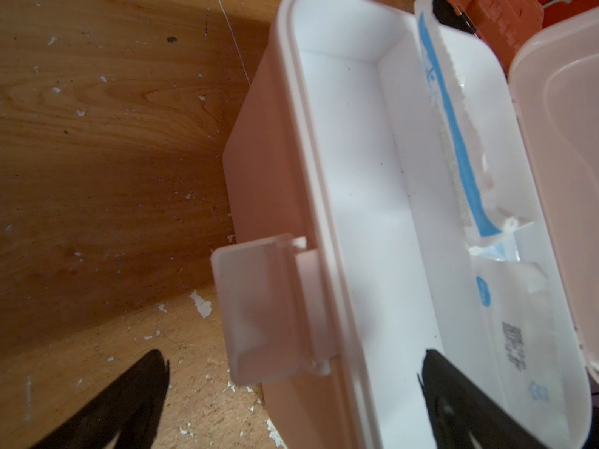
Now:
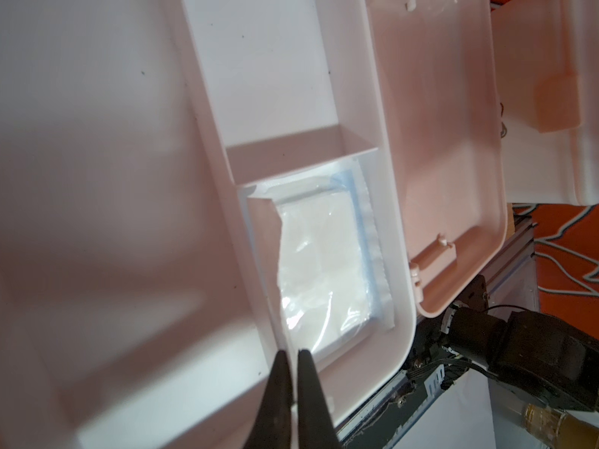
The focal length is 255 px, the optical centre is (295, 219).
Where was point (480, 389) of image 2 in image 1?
out of view
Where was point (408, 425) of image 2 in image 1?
out of view
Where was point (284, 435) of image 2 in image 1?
on the gripper
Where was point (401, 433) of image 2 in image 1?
out of view
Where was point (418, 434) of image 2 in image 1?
out of view
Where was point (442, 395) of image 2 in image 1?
out of view
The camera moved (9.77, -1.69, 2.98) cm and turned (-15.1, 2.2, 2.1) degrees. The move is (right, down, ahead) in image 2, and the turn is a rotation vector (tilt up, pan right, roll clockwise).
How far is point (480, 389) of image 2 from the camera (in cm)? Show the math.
In image 1: out of view, so can't triangulate
Depth by eye ≈ 44.5 cm
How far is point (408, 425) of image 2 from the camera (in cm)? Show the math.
In image 1: out of view, so can't triangulate
Depth by eye ≈ 35.0 cm
